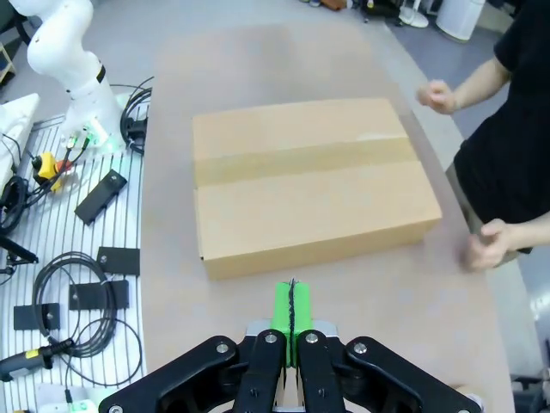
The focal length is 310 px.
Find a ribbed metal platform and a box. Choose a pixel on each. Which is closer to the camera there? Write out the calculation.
Ribbed metal platform: at (50, 230), depth: about 65.0 cm
Box: at (310, 182), depth: about 43.0 cm
Comparison: 43.0 < 65.0
Answer: box
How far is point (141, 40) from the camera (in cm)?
216.4
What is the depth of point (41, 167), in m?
0.640
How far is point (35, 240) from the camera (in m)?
0.634
